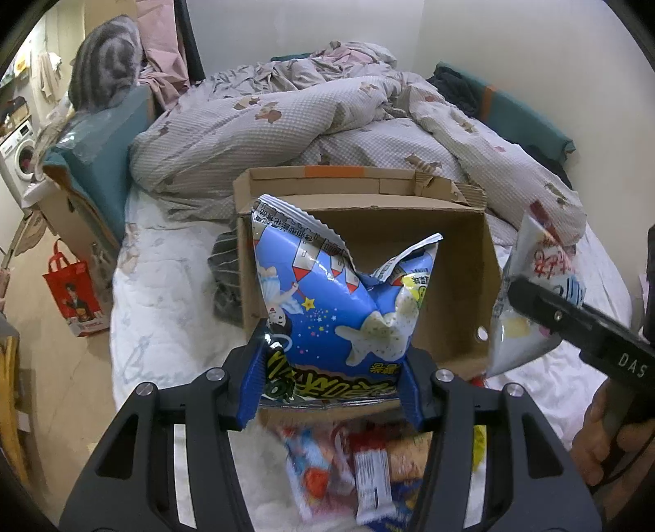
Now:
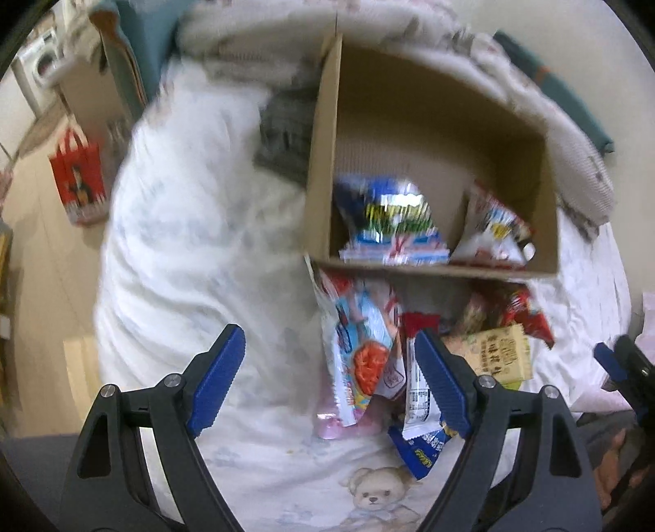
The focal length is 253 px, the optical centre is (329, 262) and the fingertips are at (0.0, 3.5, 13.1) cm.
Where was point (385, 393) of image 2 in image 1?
[340, 492]
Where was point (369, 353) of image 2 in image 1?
[313, 473]
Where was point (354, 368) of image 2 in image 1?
[305, 482]
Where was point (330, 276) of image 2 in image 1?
[279, 425]
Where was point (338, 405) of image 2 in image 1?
[299, 506]
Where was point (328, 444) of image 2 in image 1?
[310, 525]
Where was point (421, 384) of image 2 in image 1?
[367, 484]
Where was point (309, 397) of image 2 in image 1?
[290, 495]
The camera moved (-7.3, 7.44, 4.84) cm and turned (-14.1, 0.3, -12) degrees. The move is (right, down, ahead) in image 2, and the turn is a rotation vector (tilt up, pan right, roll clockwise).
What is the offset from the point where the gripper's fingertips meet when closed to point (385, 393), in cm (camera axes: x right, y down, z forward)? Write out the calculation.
In image 1: (340, 492)
Lens distortion: too large to triangulate
Depth ≈ 16.8 cm
Right of the camera ≈ 4.2 cm
Down from the camera ≈ 9.8 cm
From the fingertips = (right, down, depth) - fingertips = (4.2, 9.8, 16.8) - (0.0, 3.5, 13.1) = (4.2, 6.3, 3.7) cm
Would the fingertips close on that exact spot? no
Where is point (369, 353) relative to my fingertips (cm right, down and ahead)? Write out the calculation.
In image 1: (313, 473)
Lens distortion: too large to triangulate
Depth ≈ 15.0 cm
Right of the camera ≈ 2.5 cm
Down from the camera ≈ 5.7 cm
From the fingertips = (right, down, depth) - fingertips = (2.5, 5.7, 15.0) - (0.0, 3.5, 13.1) = (2.5, 2.2, 1.9) cm
Would the fingertips close on that exact spot? no
